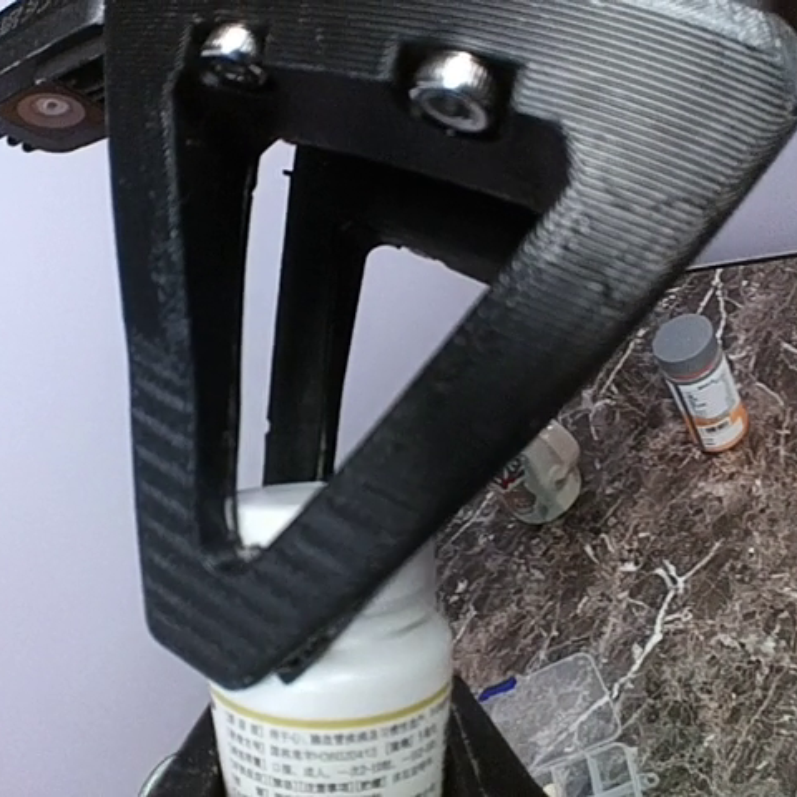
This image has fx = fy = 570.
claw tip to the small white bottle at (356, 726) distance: 3.3 centimetres.
